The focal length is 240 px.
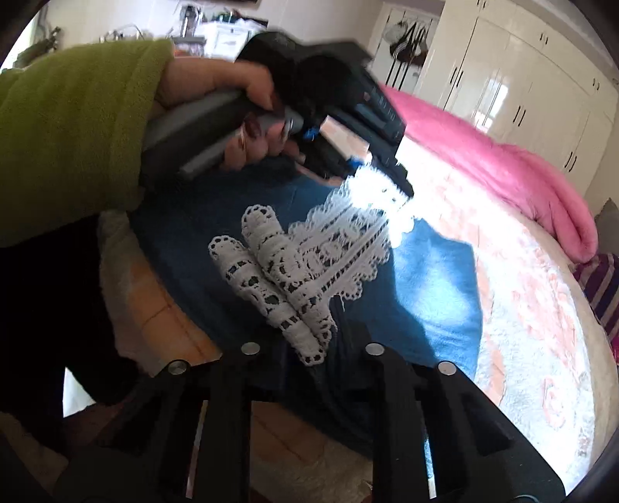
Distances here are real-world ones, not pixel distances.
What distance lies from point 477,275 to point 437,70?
276.7 centimetres

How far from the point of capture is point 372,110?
140 millimetres

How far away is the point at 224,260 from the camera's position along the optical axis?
0.09 metres

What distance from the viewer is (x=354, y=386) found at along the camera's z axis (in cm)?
6.5

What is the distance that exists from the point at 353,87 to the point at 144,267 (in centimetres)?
17.9

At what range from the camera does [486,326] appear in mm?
182

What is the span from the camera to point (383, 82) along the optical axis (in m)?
2.71

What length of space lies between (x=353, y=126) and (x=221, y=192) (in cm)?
11.3

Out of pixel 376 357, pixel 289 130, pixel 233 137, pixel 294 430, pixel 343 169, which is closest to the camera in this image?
pixel 376 357

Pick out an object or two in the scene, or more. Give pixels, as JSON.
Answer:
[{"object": "green sleeve", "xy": [70, 128]}, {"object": "white lace hem", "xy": [310, 263]}]

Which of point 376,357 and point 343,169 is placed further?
point 343,169

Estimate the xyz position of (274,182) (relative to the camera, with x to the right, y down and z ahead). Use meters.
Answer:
(-0.030, -0.056, 0.201)

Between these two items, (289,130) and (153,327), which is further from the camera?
(289,130)

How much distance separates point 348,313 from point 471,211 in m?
0.42

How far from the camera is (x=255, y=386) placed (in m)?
0.06

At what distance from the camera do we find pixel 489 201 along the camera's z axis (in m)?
0.54

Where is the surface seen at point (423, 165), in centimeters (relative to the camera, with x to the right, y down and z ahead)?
(28.6, -20.4, 52.3)

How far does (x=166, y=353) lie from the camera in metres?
0.10
